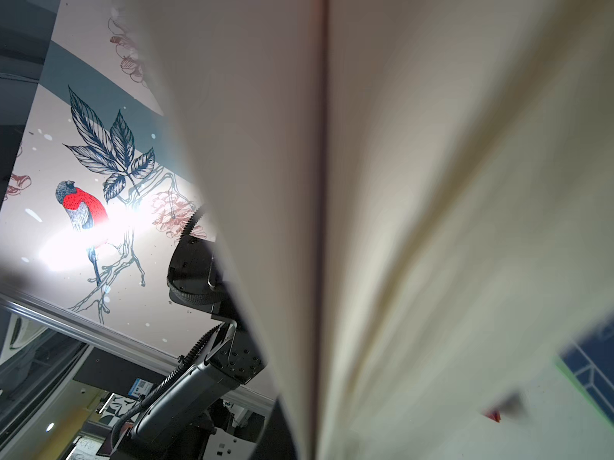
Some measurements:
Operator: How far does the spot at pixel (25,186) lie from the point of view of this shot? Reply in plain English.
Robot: About 60.7 centimetres from the camera.
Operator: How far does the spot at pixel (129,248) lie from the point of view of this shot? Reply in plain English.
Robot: About 66.0 centimetres from the camera.
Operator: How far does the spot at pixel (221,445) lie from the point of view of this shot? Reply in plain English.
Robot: About 45.6 centimetres from the camera.
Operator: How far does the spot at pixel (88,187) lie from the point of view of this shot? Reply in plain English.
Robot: About 61.0 centimetres from the camera.
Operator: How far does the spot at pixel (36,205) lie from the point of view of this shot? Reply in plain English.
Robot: About 62.1 centimetres from the camera.
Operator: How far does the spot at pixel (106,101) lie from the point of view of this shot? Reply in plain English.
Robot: About 55.1 centimetres from the camera.
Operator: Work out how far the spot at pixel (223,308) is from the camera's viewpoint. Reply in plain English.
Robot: Estimated at 29.3 centimetres.
